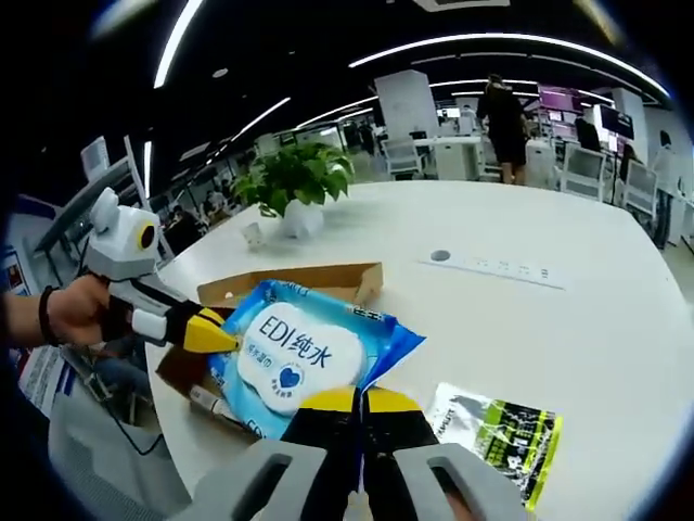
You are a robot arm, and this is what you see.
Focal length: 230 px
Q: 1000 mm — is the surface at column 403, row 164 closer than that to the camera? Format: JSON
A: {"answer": false}
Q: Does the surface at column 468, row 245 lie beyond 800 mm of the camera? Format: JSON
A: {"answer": false}
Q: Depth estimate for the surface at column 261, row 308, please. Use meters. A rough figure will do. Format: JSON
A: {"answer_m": 0.20}
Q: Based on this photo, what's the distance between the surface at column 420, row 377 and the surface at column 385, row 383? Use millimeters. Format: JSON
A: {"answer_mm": 42}
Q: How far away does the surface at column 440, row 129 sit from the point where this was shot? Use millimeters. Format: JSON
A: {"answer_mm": 4260}
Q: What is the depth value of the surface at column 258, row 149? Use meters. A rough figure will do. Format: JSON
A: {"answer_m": 4.92}
